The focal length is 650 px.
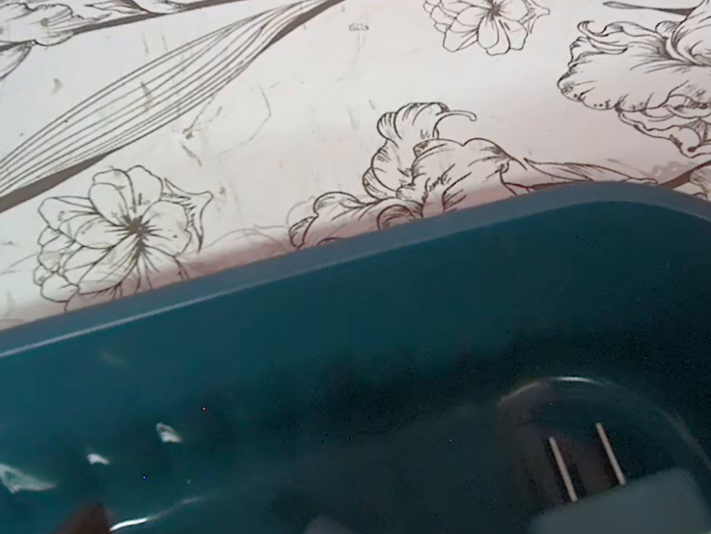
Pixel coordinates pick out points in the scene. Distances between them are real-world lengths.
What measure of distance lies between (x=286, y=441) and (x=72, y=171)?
13.4cm

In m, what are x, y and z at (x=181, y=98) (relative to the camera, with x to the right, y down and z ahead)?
(-0.069, -0.066, 0.270)

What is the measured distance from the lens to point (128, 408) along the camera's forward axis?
15.3 cm

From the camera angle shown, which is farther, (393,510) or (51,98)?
(51,98)

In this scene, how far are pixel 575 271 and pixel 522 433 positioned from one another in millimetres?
48

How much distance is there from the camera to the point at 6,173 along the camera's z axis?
0.822 ft

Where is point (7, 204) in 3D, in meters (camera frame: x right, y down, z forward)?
(-0.119, -0.023, 0.243)

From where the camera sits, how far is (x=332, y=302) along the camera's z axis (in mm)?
148

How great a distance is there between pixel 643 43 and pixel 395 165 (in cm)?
13.8

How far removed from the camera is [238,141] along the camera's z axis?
25.5 centimetres

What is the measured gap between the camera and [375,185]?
241mm

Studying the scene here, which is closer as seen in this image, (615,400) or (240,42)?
(615,400)

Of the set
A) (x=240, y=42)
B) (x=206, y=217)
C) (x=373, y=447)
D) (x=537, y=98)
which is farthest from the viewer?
(x=240, y=42)

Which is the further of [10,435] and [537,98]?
[537,98]

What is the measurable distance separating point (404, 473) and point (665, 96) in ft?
0.617

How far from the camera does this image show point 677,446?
0.584 feet

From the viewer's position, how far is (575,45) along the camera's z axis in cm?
28.0

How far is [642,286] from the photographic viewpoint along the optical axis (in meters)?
0.161

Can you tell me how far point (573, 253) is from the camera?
0.155 m

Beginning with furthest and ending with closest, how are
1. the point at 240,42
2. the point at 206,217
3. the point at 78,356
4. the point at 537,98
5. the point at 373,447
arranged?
the point at 240,42
the point at 537,98
the point at 206,217
the point at 373,447
the point at 78,356

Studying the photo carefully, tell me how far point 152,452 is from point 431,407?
0.071 metres

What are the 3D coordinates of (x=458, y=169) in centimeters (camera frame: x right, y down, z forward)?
(4.0, -3.6, 24.4)

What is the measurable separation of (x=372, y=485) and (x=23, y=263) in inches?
5.29
